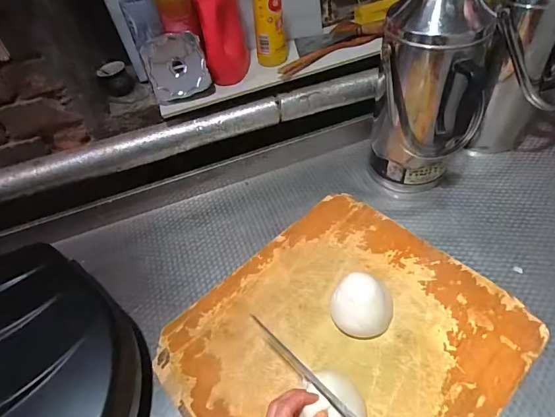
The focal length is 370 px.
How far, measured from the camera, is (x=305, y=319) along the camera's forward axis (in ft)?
1.816

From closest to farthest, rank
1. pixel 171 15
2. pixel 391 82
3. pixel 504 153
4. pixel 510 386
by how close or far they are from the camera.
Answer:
pixel 510 386 < pixel 391 82 < pixel 171 15 < pixel 504 153

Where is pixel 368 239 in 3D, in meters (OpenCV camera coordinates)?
(0.156, 0.054, 0.633)

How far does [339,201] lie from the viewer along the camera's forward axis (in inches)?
27.25

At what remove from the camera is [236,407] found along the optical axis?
48.6 cm

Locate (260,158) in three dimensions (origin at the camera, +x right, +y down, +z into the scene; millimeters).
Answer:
(-35, -103, 763)

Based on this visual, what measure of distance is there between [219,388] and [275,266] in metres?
0.203

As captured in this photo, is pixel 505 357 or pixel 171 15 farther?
pixel 171 15

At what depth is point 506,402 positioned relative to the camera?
18.20 inches

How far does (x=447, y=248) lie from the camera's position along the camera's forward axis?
62.2 centimetres

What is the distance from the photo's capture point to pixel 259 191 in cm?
75.2

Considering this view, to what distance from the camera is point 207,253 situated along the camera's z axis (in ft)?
2.174

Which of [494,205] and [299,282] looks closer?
[299,282]

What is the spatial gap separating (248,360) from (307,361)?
8.4cm

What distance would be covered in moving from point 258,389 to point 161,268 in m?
0.272

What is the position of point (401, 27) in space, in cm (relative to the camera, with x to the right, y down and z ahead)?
(17.9, -26.1, 53.2)

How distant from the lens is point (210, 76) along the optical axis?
65.1 centimetres

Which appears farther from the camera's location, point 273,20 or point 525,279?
point 273,20

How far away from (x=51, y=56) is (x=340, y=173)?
54.1 cm

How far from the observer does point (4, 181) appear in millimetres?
639

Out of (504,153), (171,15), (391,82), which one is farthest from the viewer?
(504,153)

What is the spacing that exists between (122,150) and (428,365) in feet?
1.945

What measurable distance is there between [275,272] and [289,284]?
0.033 metres
